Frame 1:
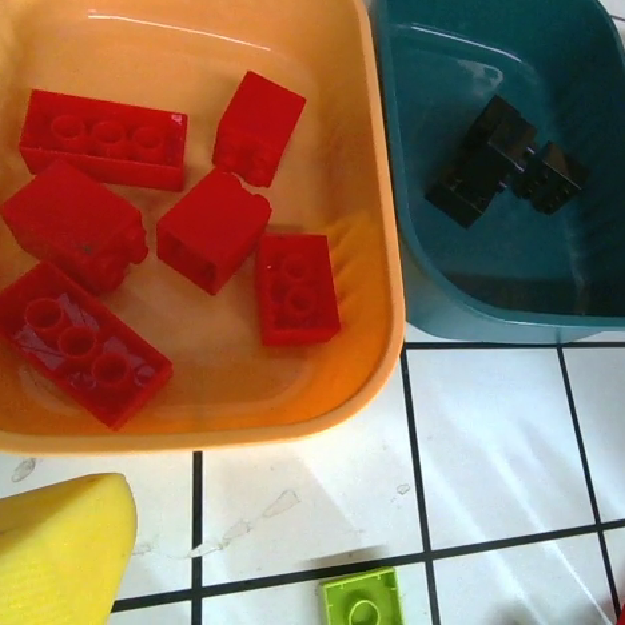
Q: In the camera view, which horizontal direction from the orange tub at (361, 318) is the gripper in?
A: right
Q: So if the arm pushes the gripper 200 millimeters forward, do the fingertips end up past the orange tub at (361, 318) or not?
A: yes
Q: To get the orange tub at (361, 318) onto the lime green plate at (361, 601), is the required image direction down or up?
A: down
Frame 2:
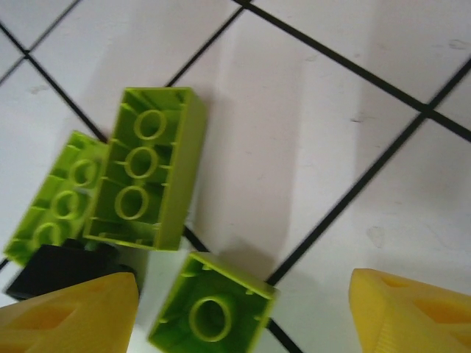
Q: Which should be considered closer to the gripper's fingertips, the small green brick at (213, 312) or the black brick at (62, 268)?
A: the small green brick
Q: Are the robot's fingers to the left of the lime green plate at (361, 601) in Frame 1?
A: no
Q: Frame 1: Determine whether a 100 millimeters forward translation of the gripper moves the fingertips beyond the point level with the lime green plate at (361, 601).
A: yes
